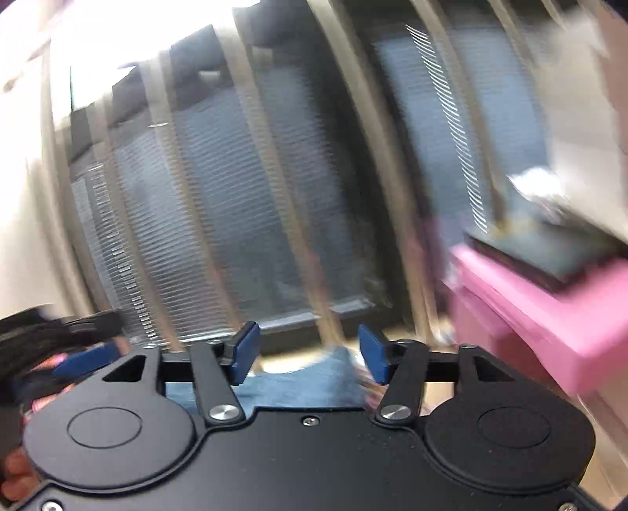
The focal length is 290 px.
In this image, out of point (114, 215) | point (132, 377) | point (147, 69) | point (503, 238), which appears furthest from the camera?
point (114, 215)

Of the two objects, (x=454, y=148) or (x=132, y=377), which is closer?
(x=132, y=377)

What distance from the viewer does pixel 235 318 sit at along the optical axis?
1.459 feet

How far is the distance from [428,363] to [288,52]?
423 millimetres

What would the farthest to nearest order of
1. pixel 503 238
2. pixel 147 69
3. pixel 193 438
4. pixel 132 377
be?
pixel 147 69, pixel 503 238, pixel 132 377, pixel 193 438

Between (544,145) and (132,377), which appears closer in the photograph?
(132,377)

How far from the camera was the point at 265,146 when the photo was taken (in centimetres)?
38.6

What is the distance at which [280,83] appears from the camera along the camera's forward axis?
1.192 feet

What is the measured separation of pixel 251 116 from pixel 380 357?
1.265 ft

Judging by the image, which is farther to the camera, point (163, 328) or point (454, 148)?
point (163, 328)

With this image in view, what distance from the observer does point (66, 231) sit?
18.54 inches

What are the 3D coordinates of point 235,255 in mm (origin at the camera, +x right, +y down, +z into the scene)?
(-110, 1, 419)

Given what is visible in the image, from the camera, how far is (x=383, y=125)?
0.352 m

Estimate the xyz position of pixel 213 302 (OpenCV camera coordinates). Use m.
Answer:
(-0.153, 0.075, 0.440)

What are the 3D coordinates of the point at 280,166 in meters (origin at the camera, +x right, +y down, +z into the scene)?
(-0.041, -0.122, 0.391)

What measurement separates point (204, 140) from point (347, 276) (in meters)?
0.289

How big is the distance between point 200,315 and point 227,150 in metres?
0.264

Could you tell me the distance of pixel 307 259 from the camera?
1.366 ft

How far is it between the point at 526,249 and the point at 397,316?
252mm

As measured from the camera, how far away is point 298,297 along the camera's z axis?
1.407ft

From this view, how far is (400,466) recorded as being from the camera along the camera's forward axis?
4.0 cm

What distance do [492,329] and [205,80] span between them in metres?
0.498

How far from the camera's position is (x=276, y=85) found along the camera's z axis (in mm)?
365
